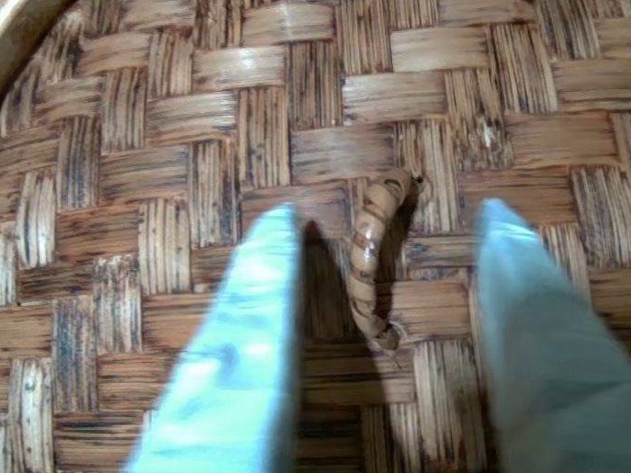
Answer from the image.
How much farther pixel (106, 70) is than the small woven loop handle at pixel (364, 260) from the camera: 3.9 centimetres.
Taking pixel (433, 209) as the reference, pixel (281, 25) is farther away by 2.1 centimetres.
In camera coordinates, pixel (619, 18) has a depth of 14.7 centimetres.
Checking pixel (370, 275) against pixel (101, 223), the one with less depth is pixel (370, 275).
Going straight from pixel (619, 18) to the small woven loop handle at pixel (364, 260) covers 9.2 centimetres.
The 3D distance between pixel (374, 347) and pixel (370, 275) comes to 1.7 centimetres.
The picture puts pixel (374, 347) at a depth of 13.5 centimetres.
